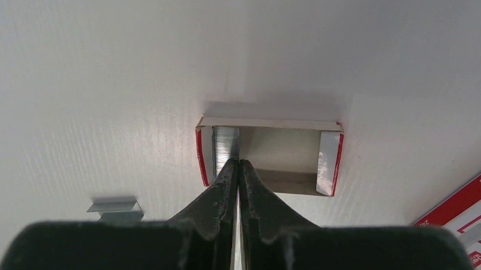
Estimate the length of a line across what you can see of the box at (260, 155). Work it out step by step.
Physical size ~ 6.9 cm
Edges: (197, 153), (339, 159)
Size in the image = sqrt((339 - 197)**2 + (159 - 153)**2) = 142 px
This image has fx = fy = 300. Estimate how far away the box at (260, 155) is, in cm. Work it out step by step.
Depth = focal length * physical size / size in the image = 300 * 6.9 / 142 = 14.6 cm
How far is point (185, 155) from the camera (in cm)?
16.5
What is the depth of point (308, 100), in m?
0.136
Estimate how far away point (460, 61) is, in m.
0.116
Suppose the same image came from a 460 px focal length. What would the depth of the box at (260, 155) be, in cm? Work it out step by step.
Depth = focal length * physical size / size in the image = 460 * 6.9 / 142 = 22.4 cm
